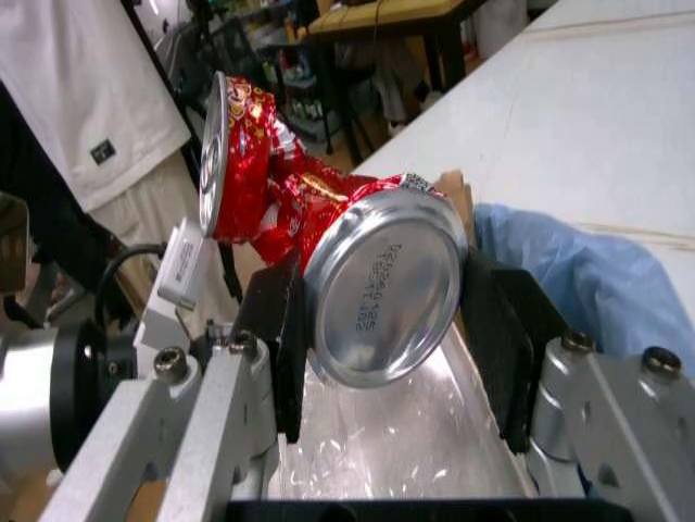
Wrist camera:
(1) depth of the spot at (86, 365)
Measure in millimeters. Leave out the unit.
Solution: 233
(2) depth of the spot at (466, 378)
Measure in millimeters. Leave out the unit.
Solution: 271
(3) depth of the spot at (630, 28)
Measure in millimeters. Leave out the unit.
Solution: 490
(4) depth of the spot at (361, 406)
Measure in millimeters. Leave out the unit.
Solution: 294
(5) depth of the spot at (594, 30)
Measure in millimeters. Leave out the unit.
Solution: 528
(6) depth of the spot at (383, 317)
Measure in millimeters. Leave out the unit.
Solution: 131
